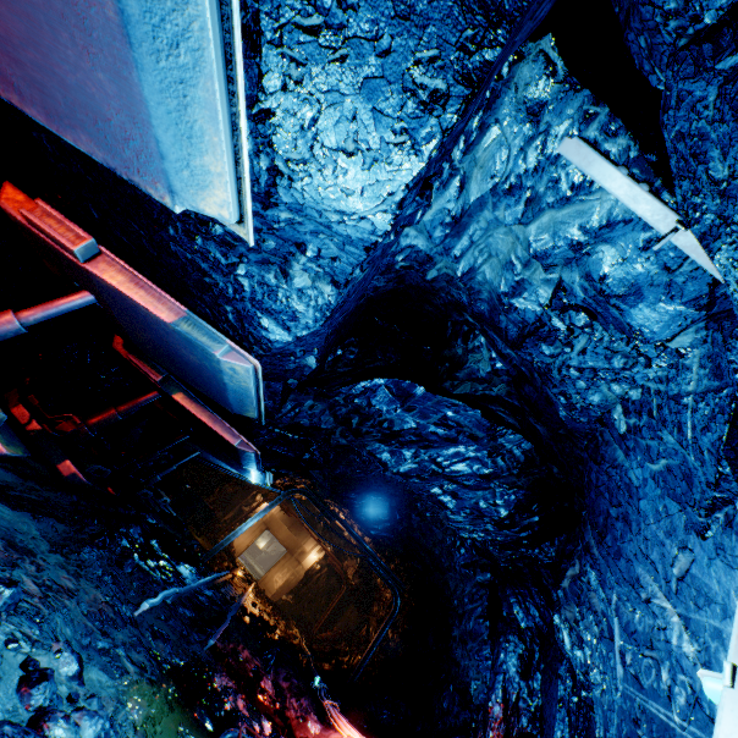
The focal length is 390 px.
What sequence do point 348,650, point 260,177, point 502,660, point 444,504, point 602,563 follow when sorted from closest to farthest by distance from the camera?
point 260,177 → point 602,563 → point 444,504 → point 502,660 → point 348,650

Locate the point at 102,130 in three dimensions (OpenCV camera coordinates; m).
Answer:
(-1.28, -1.15, 1.91)

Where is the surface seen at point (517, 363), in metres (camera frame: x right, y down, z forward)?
(1.69, -0.06, 4.43)

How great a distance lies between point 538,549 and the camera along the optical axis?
20.0 feet

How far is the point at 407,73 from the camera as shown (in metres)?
1.45

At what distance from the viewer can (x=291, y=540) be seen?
2334 centimetres

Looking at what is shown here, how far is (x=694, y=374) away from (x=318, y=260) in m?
2.52

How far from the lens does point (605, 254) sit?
8.12ft

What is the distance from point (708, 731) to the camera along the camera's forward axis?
213 centimetres

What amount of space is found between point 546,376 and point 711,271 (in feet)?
6.73

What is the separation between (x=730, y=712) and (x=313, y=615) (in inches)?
928

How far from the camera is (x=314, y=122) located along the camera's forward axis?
5.38 feet

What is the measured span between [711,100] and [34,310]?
215 inches

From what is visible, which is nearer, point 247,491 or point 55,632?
point 55,632

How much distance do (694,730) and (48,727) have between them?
352cm

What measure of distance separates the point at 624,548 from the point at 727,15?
128 inches

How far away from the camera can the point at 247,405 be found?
4626 millimetres

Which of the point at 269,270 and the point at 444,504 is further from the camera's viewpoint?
the point at 444,504

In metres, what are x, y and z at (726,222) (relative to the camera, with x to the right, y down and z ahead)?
(1.17, -0.48, 1.26)

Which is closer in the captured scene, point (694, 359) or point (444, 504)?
point (694, 359)

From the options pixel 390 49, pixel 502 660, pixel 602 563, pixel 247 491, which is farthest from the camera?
pixel 247 491

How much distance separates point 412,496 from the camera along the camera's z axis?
897cm

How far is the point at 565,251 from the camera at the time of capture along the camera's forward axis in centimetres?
269
